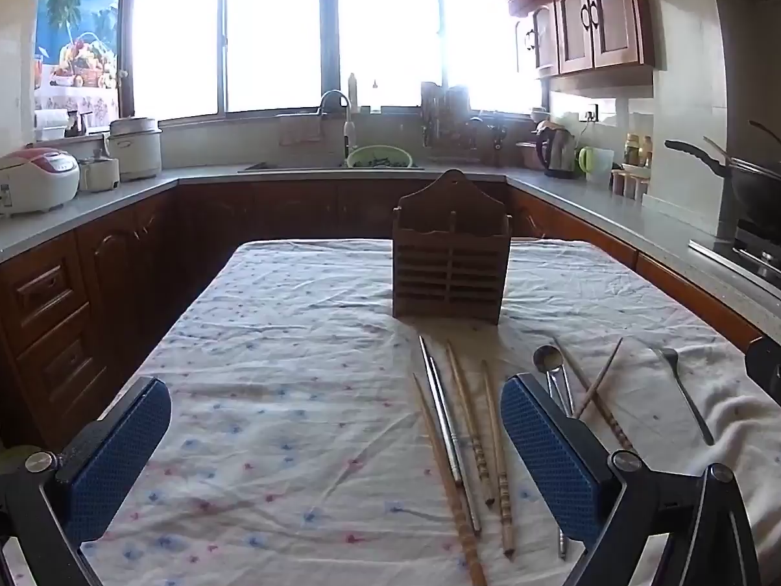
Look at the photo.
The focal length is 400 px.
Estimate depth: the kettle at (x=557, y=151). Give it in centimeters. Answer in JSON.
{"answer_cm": 156.3}
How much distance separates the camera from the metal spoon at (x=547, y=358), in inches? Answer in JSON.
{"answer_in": 15.0}
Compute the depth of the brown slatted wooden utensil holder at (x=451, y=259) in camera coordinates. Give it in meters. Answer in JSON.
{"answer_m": 0.481}
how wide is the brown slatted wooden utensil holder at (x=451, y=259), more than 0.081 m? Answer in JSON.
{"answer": true}
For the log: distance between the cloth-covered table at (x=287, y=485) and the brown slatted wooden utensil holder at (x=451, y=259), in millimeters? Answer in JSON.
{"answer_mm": 330}
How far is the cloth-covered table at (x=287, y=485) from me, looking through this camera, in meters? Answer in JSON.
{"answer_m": 0.262}
